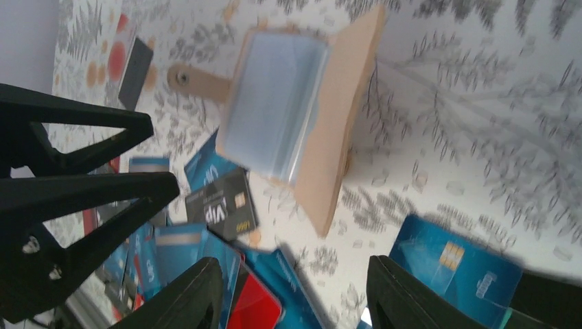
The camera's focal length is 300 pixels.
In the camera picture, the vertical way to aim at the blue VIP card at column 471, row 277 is down.
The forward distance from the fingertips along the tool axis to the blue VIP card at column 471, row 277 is 1.3 inches.
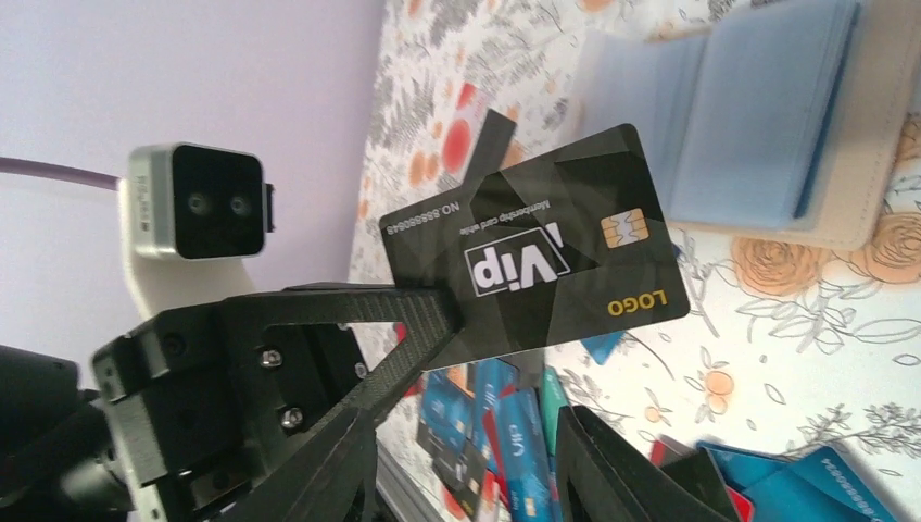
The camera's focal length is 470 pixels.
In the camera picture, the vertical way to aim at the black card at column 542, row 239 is up.
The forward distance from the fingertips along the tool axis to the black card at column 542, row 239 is 2.2 inches.
